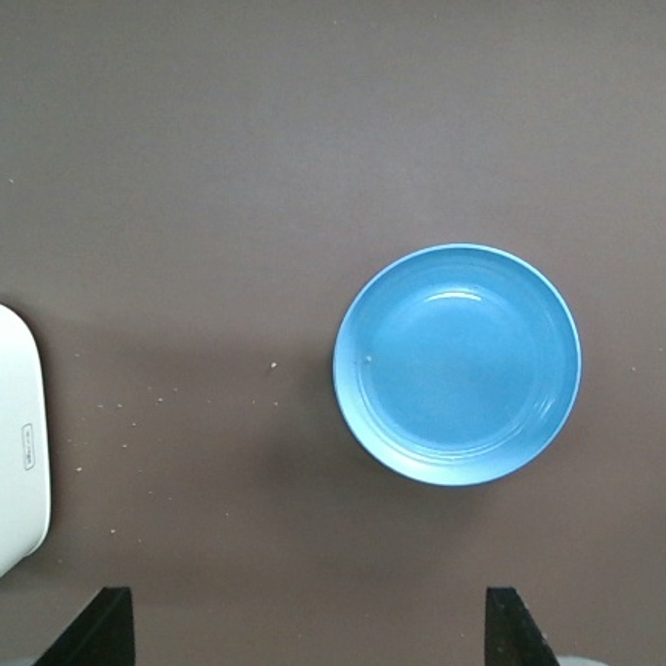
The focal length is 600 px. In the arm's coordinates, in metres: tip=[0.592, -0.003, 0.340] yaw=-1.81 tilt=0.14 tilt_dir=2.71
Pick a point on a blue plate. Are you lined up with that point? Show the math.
Blue plate: at (458, 350)
Going straight down, the gripper lands at: (346, 360)
Error right in the picture: about 0.093 m
Error up in the picture: about 0.004 m
Picture right, in the arm's axes = (cos(yaw), sin(yaw)) = (cos(-1.81), sin(-1.81)) = (-0.237, -0.972)
Picture up, in the arm's axes = (-sin(yaw), cos(yaw)) = (0.972, -0.237)
Move = error right * picture right + error up * picture up = 0.093 * (-0.237, -0.972) + 0.004 * (0.972, -0.237) = (-0.018, -0.091) m
New position = tip + move = (0.592, -0.003) + (-0.018, -0.091) = (0.574, -0.094) m
Length of the move = sqrt((-0.018)^2 + (-0.091)^2) = 0.093 m
Lined up (within 0.02 m)? 0.093 >= 0.02, so no
